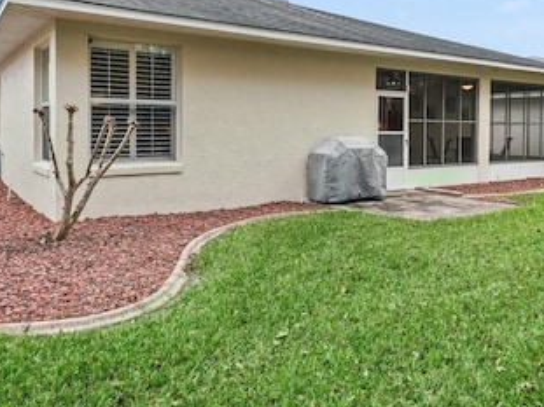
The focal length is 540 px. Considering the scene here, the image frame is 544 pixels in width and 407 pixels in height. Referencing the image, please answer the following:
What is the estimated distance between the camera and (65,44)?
24.4 feet

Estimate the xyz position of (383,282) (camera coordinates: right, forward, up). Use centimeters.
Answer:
(105, 515, -72)

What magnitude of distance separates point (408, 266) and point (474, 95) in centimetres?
846

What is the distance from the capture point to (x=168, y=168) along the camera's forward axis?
8.41m

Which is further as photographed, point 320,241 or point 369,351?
point 320,241

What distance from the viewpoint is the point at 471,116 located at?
12700 mm

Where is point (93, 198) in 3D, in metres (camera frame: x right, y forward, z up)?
(-2.50, 7.88, 0.11)

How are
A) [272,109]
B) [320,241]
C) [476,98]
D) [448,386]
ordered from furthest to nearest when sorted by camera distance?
1. [476,98]
2. [272,109]
3. [320,241]
4. [448,386]

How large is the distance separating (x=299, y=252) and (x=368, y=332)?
2168mm

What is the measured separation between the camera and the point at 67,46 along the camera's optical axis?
293 inches

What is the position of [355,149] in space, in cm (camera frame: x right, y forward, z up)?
(151, 957, 99)

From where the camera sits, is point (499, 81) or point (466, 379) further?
point (499, 81)

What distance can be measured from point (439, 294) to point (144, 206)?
16.2 ft

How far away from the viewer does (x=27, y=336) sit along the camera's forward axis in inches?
158

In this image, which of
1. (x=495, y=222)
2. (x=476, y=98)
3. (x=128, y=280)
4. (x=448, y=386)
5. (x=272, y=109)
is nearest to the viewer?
(x=448, y=386)

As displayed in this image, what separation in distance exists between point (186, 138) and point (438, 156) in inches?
253

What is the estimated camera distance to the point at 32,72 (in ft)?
30.6

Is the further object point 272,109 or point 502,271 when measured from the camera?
point 272,109

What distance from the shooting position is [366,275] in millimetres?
5333

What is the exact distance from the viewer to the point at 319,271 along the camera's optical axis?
5.44m

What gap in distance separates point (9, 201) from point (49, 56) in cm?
379

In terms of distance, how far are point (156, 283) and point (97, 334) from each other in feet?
3.70

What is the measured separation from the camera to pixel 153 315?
4.45m
